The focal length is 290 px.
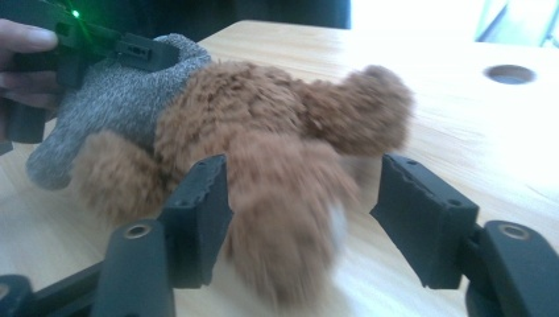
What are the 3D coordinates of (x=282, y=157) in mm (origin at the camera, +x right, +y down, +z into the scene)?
(2, 0, 175)

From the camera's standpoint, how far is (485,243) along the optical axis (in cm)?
6.2

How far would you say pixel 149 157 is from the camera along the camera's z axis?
221 millimetres

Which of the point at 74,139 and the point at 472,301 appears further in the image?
the point at 74,139

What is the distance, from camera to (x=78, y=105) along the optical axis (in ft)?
0.753

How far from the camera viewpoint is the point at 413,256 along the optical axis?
82 millimetres

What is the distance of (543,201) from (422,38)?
0.325m

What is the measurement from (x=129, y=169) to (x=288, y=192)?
124mm

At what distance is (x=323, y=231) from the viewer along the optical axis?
0.158 metres

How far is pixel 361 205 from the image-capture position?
243 mm

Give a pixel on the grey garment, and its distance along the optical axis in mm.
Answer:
[112, 99], 223 mm

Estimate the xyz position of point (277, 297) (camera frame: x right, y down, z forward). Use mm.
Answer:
(-1, 78, 159)

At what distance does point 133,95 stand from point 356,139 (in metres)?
0.179

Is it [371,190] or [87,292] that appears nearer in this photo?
[87,292]

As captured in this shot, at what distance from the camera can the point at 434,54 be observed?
16.22 inches

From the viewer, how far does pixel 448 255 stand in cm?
7.1

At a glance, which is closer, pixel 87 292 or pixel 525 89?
pixel 87 292

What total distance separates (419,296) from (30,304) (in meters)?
0.200
